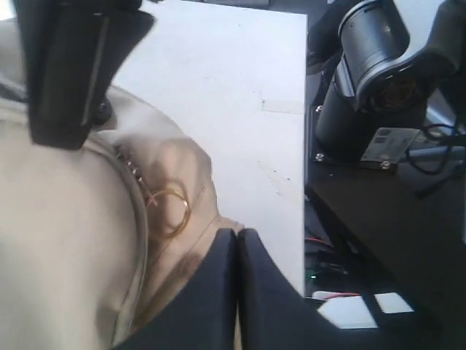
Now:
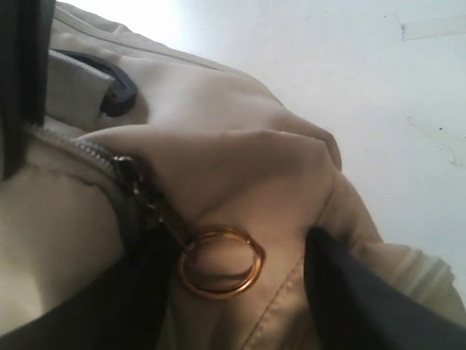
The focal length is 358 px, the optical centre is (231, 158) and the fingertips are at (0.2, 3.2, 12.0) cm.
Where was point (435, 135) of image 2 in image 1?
[271, 174]
